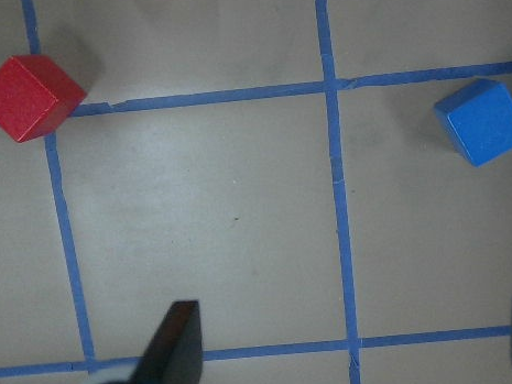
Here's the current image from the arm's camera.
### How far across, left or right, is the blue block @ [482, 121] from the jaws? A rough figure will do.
right: 4 inches

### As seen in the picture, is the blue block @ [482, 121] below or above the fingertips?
above

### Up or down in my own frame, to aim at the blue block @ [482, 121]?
up

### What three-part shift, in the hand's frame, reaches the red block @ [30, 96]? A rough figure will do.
left: 9 inches; up: 2 inches; forward: 9 inches

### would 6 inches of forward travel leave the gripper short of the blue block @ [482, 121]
yes

